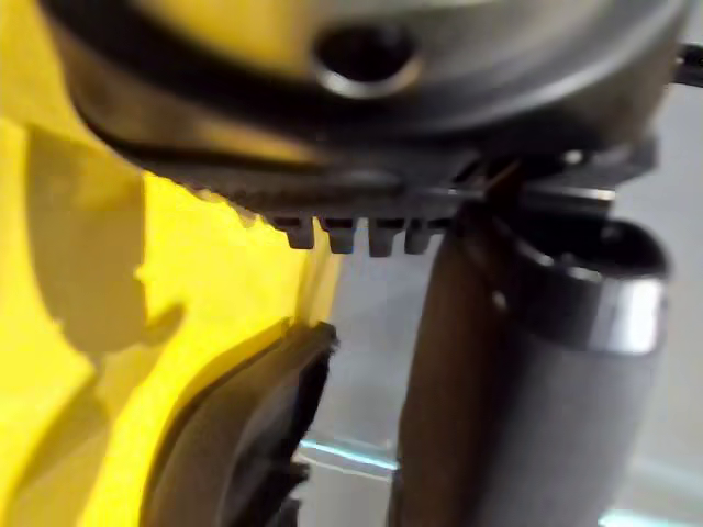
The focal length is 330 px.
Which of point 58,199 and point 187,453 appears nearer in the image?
point 58,199

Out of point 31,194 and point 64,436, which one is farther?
point 64,436

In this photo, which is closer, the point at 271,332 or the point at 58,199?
the point at 58,199

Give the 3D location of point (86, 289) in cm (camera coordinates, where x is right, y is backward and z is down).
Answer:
(-8.5, -10.0, 0.3)

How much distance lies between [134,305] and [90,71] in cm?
9.7

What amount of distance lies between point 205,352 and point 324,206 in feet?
0.432

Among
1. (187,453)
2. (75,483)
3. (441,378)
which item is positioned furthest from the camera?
(187,453)

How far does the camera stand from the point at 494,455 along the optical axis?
5.4 centimetres

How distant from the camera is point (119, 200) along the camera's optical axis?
0.104m

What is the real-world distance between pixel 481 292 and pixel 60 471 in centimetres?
14.1

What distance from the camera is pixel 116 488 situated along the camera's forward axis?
0.435ft

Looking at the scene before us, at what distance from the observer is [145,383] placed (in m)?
0.135

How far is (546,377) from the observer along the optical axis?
0.049 m

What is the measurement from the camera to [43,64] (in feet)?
0.241

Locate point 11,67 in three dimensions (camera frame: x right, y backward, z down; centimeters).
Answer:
(-7.6, -6.7, -4.6)

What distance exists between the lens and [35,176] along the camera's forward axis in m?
0.079

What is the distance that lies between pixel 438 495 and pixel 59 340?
0.363 feet

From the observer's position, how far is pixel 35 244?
0.271 feet

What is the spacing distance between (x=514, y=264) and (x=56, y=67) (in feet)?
0.365

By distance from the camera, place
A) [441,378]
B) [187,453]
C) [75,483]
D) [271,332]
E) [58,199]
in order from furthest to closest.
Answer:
[271,332]
[187,453]
[75,483]
[58,199]
[441,378]

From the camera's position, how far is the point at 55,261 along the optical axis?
89 millimetres

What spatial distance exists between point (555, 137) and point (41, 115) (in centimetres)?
11.1

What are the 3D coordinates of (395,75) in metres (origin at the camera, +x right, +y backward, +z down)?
(0.004, -0.045, -0.028)
